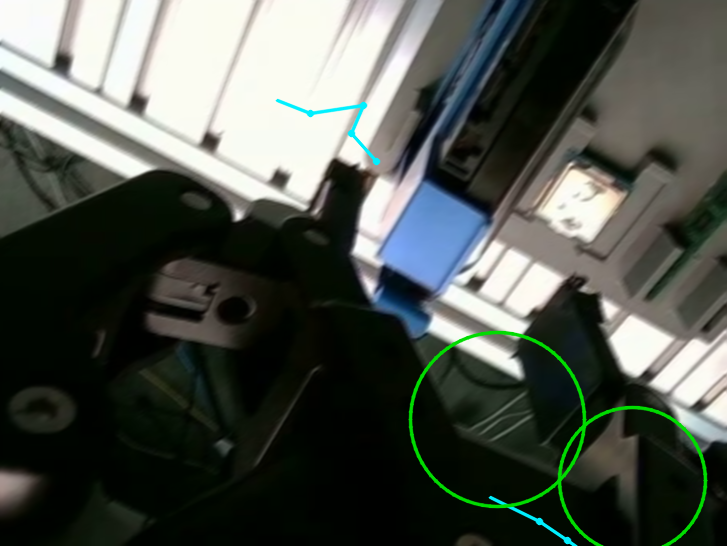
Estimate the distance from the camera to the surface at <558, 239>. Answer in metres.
0.313
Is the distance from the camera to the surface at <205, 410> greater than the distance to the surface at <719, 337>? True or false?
True
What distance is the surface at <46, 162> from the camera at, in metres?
1.274
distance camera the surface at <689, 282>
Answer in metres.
0.314
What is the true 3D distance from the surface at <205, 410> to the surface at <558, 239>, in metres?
1.297
